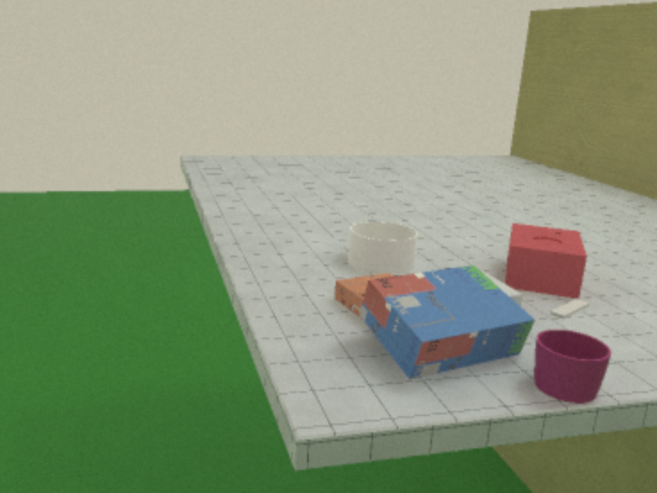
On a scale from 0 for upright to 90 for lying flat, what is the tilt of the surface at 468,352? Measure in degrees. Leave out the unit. 15
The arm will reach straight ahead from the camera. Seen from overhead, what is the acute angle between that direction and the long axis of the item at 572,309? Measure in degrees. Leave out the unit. 45
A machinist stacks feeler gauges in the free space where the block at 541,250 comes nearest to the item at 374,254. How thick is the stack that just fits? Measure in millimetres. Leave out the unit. 118
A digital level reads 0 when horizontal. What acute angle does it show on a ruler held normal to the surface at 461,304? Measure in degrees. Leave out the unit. 75
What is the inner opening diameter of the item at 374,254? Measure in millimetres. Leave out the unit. 88
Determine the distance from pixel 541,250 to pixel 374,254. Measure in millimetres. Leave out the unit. 204
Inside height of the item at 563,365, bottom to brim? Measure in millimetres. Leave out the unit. 37
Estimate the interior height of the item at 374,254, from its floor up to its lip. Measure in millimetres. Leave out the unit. 41
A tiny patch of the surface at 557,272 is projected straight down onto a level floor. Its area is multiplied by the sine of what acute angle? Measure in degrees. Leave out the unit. 0
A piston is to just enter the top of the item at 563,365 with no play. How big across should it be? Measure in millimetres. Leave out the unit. 56
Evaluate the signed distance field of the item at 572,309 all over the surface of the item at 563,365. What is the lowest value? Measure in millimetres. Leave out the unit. 135
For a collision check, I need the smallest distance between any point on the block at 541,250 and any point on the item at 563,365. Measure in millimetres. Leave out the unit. 206
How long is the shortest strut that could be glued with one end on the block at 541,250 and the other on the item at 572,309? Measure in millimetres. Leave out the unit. 12
